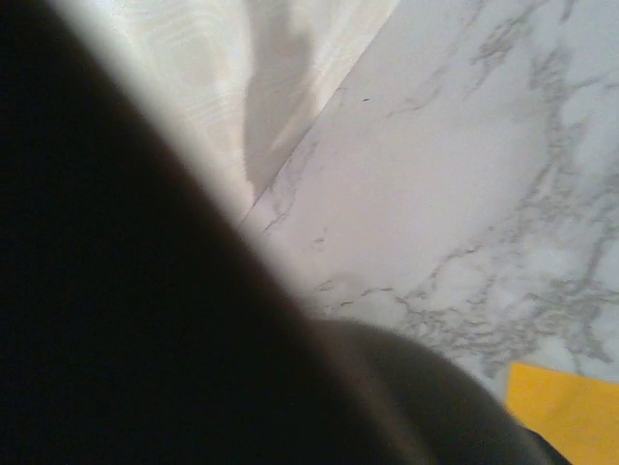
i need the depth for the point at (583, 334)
Roughly 14.2 cm.
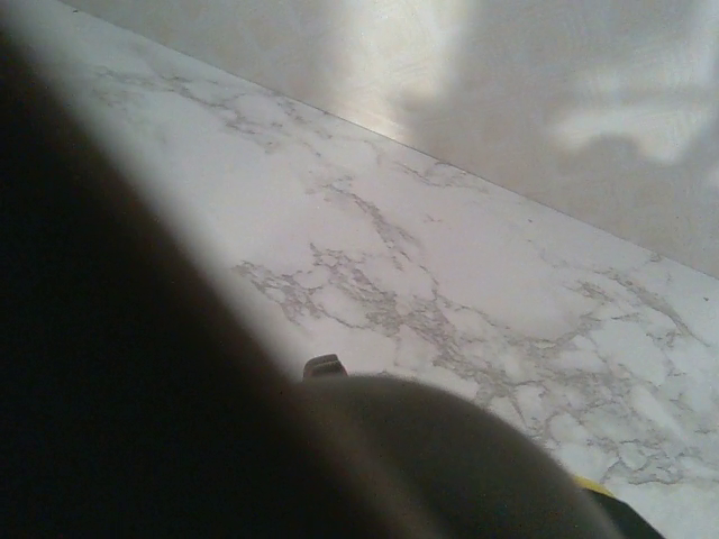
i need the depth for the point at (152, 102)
Roughly 34.8 cm.
